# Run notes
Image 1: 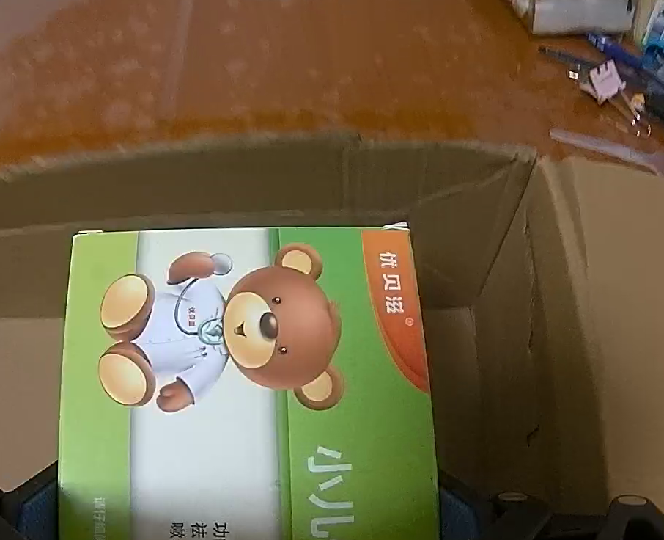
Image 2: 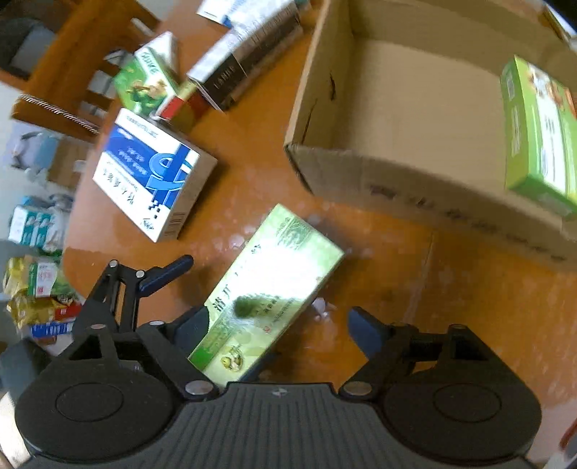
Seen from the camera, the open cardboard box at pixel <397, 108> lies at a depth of 223 millimetres.
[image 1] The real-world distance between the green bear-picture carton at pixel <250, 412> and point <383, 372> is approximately 30 millimetres.
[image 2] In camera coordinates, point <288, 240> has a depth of 165 millimetres.
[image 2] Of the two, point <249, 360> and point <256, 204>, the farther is point <256, 204>.
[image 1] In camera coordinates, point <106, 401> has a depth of 106 millimetres.
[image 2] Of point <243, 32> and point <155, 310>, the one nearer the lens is point <243, 32>.
